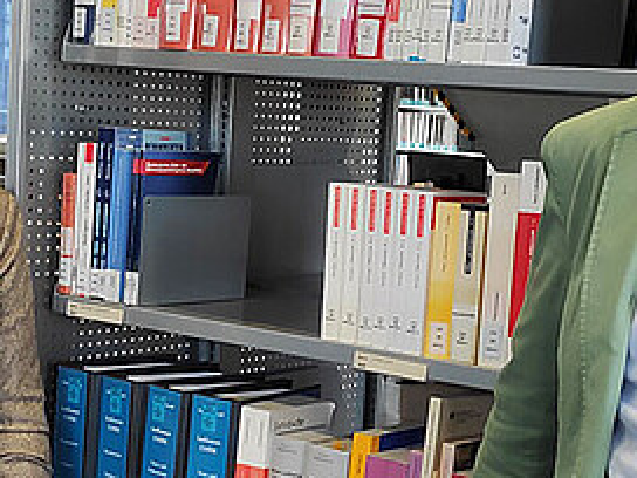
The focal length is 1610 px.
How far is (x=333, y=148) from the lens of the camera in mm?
3554

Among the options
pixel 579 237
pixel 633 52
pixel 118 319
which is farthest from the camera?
pixel 118 319

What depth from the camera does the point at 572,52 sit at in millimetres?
2476

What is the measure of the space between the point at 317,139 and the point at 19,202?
0.73 metres

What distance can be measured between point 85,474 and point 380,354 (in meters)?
0.76

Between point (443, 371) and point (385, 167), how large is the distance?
1129 mm

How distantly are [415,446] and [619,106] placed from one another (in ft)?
3.81

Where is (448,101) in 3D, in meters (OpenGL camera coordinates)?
(0.26, 0.27, -3.16)

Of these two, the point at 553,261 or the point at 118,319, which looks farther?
the point at 118,319

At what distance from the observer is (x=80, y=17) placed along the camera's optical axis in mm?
3041

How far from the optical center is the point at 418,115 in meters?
3.54

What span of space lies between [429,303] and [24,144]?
3.00 feet

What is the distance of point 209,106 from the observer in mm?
3399

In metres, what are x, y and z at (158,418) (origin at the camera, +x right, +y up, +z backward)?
(-0.29, -0.33, -2.95)

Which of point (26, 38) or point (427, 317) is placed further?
point (26, 38)

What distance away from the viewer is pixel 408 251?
2.59 m

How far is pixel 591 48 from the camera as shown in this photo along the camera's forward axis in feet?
8.19

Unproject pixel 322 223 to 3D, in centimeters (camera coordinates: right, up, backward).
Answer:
(1, 3, -350)

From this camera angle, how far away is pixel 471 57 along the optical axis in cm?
247

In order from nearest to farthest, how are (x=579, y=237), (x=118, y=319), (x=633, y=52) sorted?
(x=579, y=237) → (x=633, y=52) → (x=118, y=319)

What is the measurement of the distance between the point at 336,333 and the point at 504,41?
0.58 metres

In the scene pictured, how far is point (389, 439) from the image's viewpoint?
2.73 meters
